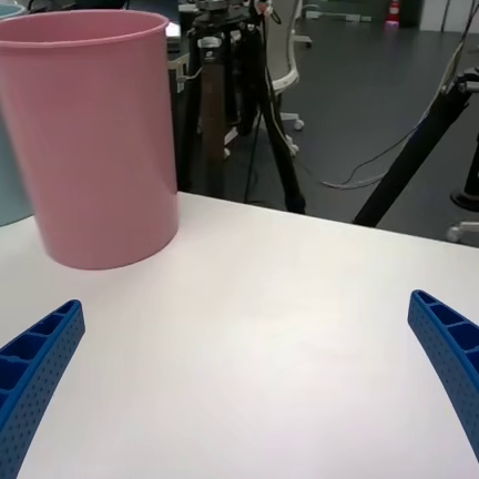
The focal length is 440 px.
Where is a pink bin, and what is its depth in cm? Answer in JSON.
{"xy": [90, 126], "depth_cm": 35.3}
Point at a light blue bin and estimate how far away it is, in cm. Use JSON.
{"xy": [3, 195], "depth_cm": 48.7}
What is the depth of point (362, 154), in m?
2.560
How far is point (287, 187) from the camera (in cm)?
108.8
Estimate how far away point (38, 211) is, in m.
0.414
